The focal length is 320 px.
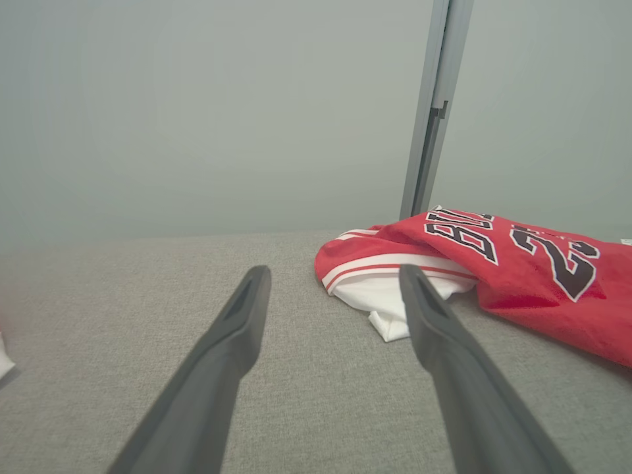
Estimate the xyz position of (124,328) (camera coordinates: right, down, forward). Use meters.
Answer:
(-0.146, 0.070, 0.255)

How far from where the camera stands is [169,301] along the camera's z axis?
0.282 metres

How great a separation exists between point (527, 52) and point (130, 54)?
0.701 meters

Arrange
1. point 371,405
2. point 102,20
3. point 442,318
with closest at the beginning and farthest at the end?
1. point 442,318
2. point 371,405
3. point 102,20

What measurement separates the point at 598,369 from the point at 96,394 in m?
0.335

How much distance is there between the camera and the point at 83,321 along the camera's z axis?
26.3 cm

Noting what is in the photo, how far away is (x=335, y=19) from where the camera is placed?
1.685ft

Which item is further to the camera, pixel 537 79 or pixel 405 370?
pixel 537 79

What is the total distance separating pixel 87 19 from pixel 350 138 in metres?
0.447

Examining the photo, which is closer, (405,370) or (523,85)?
(405,370)

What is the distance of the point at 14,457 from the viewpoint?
174mm

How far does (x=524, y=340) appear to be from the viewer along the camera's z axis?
235 millimetres

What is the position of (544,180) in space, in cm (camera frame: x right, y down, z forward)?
(53.2, -13.3, 70.6)

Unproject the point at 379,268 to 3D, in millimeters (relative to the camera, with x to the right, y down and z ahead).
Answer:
(54, 26, 272)

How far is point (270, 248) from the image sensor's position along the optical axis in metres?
0.367

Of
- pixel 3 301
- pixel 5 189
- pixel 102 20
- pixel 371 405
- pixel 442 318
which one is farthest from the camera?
pixel 5 189

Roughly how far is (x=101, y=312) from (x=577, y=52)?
86.4cm

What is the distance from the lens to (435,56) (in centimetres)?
56.8

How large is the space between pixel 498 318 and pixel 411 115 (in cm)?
47.3

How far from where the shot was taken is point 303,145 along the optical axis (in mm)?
613

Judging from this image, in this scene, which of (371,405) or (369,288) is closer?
(371,405)

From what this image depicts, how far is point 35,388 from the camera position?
8.27 inches

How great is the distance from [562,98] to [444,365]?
31.26 inches
